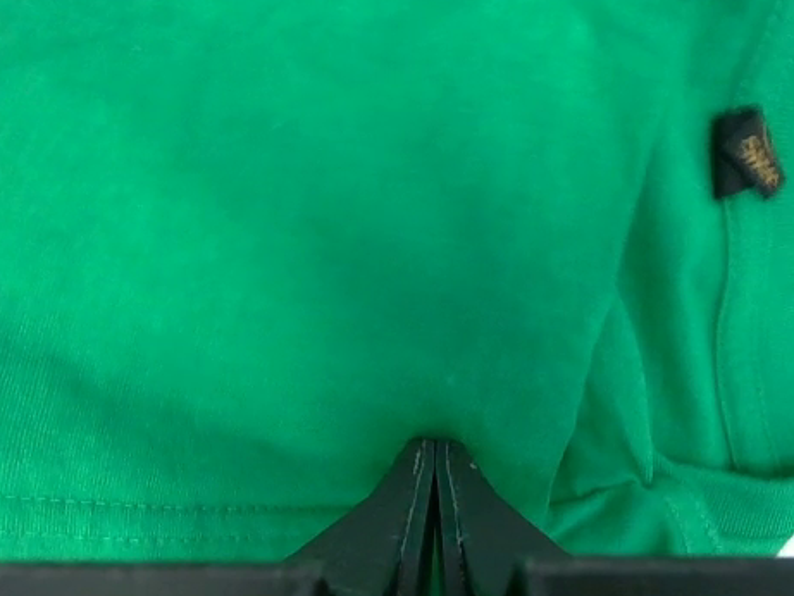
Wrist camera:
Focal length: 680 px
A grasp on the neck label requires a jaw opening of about 0.5 in.
